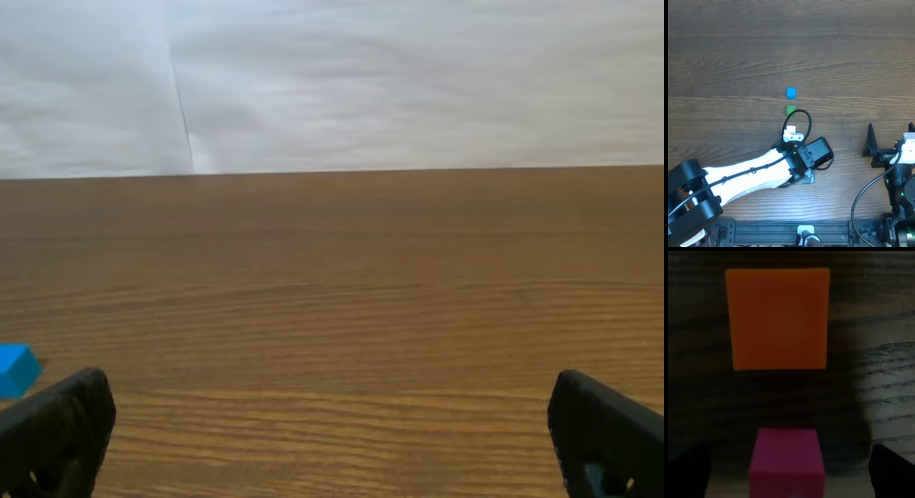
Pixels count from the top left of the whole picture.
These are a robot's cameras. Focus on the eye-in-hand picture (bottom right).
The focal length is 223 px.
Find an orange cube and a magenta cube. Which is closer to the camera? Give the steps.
Orange cube: pixel (777, 317), depth: about 5.7 cm
Magenta cube: pixel (786, 460), depth: about 7.9 cm
Compare the depths: 5.7 < 7.9
Closer: orange cube
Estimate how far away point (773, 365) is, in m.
0.06
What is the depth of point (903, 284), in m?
0.08
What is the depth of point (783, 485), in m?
0.07
